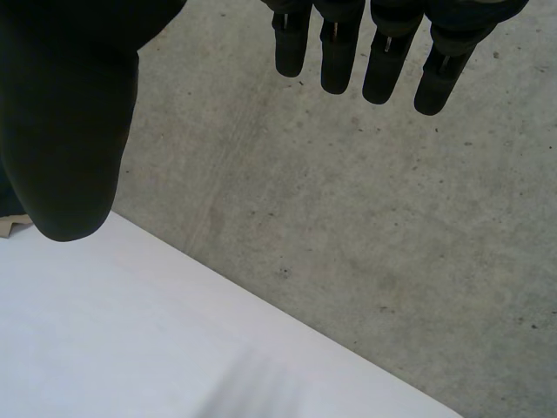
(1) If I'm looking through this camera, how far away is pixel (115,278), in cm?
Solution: The depth is 53.9 cm.
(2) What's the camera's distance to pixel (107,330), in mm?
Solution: The depth is 426 mm.
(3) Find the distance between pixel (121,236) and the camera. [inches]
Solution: It's roughly 27.2 in from the lens.
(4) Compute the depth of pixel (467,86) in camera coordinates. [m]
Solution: 0.592 m, roughly.
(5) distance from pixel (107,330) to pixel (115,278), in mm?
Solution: Looks like 128 mm.
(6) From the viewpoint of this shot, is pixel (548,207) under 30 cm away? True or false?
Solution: False
